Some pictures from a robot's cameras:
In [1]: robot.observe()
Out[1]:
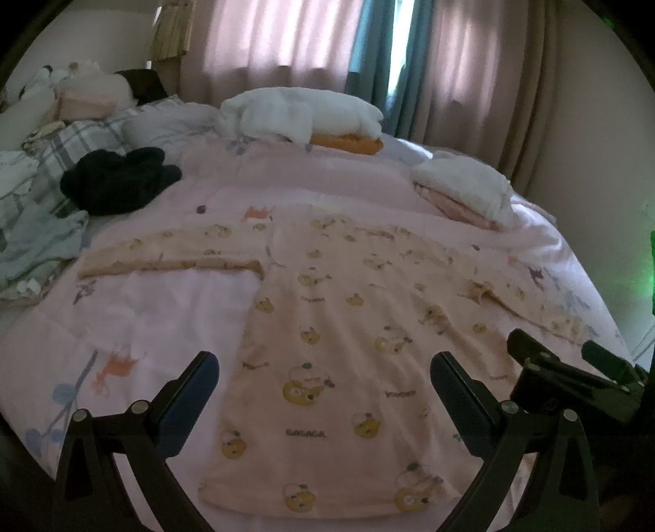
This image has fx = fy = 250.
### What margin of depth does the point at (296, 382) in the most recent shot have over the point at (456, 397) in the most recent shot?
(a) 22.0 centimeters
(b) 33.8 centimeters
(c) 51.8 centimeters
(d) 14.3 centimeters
(d)

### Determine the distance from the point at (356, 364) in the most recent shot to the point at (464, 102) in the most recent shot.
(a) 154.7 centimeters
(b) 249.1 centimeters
(a)

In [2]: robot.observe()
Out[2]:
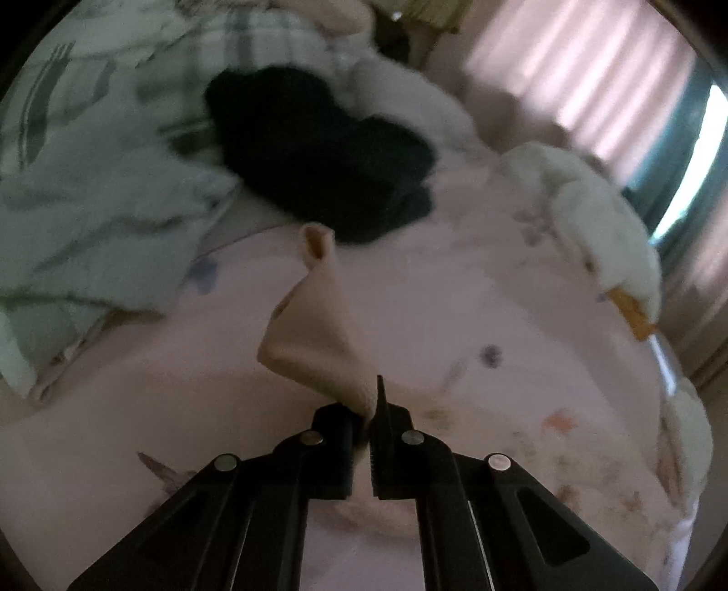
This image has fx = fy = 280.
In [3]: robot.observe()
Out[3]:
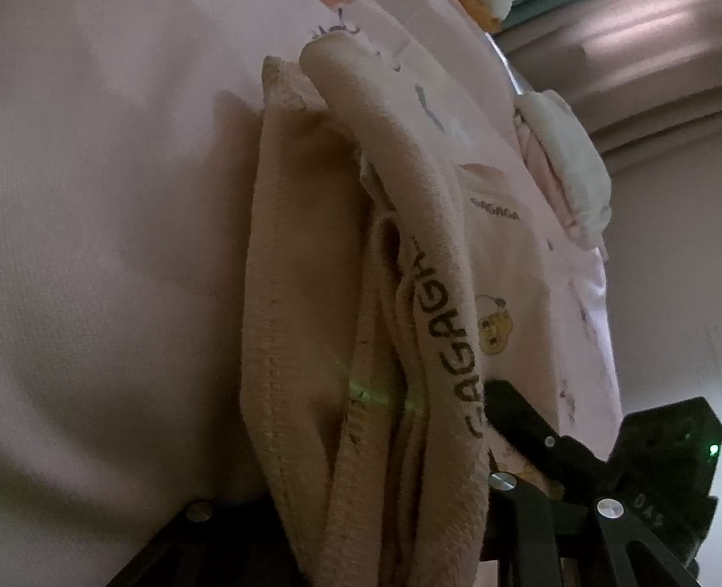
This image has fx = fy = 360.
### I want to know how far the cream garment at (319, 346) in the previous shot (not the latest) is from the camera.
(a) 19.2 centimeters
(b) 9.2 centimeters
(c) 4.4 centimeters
(b)

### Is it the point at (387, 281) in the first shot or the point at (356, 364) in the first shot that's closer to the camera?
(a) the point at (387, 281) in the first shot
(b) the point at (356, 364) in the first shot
(b)

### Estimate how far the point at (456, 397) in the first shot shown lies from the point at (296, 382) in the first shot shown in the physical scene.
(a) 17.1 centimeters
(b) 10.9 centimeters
(a)

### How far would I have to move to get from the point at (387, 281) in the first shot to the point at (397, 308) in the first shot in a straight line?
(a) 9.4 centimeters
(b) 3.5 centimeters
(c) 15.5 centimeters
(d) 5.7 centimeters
(d)

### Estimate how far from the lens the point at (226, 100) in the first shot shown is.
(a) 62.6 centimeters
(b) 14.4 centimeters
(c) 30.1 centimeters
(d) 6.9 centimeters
(a)

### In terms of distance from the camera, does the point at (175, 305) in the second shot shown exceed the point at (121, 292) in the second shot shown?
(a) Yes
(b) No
(a)

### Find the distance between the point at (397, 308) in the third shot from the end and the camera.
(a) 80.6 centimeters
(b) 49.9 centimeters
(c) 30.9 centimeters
(c)

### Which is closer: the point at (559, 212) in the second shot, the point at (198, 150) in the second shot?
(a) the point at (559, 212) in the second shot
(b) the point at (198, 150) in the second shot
(b)

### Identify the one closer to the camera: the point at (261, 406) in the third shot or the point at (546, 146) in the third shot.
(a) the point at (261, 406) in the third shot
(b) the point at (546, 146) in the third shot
(a)

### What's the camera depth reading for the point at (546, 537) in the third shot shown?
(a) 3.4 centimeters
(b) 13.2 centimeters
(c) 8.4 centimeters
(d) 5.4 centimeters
(d)

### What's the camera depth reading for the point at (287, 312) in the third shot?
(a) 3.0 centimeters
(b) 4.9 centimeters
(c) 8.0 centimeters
(c)

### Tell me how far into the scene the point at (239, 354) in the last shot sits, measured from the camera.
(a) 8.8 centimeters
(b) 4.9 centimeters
(a)

